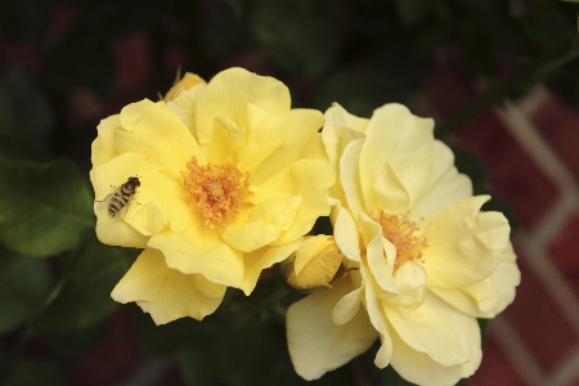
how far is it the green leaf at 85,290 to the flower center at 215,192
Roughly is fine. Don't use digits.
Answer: Six centimetres
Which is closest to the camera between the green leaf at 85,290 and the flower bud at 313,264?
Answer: The flower bud
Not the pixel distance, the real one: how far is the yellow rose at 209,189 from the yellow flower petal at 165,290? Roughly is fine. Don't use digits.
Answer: Three centimetres
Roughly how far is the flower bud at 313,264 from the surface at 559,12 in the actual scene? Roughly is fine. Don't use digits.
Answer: Twelve centimetres
